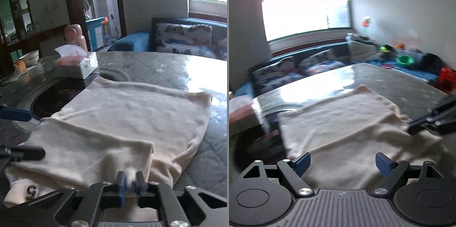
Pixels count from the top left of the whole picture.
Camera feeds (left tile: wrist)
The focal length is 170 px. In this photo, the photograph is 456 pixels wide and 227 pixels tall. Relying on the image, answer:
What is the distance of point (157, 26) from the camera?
1.65m

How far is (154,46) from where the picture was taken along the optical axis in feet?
5.45

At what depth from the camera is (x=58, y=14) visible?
2.18 meters

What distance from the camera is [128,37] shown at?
1.50 meters

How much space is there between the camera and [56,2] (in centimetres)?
208.1

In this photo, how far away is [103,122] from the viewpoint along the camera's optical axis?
29.1 cm

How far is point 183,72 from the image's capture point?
1.404 feet

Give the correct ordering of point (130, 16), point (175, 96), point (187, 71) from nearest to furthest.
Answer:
1. point (175, 96)
2. point (187, 71)
3. point (130, 16)

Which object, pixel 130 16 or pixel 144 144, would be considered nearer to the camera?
pixel 144 144

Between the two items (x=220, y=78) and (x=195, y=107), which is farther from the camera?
(x=220, y=78)

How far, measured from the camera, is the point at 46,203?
69 millimetres

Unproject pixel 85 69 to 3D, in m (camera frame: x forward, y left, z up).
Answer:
(0.489, 0.083, 0.131)

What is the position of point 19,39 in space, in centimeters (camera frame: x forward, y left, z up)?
(240.6, 164.1, 132.9)

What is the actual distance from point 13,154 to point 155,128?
0.20 meters

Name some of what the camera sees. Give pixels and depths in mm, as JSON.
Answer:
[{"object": "tissue box", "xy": [77, 64], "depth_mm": 467}, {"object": "cream garment", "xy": [129, 122], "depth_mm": 277}]

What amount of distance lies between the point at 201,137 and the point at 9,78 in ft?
2.70

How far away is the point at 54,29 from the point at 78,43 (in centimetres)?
203.4

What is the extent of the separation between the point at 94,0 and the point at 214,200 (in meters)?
4.50
